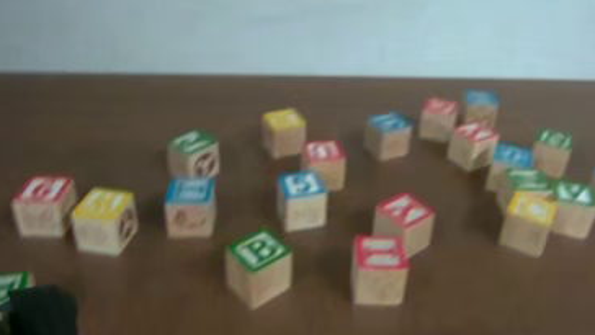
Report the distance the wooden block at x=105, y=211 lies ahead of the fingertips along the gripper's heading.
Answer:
roughly 217 mm
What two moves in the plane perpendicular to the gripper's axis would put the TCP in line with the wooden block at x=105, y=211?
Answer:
left 153 mm, down 135 mm
